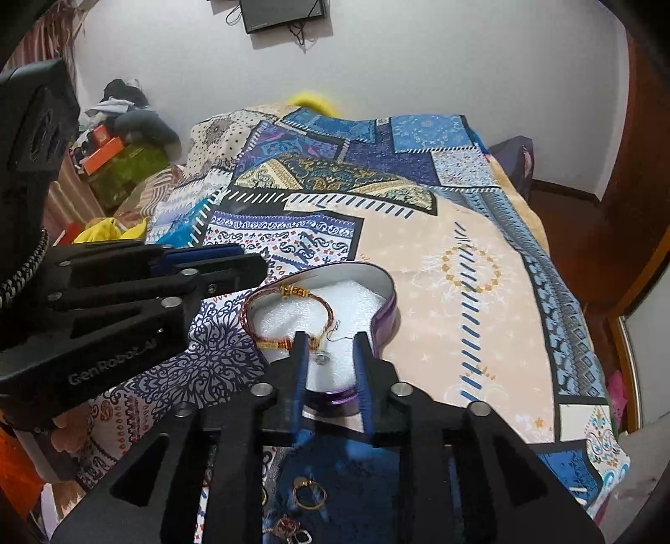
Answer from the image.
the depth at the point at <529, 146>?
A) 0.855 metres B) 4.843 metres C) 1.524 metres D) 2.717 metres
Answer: A)
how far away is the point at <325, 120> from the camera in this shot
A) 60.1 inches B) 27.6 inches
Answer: B)
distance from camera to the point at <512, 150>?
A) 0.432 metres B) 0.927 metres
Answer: B)
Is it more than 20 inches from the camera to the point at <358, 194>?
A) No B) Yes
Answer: A)
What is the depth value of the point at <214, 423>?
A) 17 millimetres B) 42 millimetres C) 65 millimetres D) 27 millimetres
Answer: C)
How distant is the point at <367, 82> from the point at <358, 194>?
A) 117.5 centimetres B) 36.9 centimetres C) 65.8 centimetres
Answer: A)
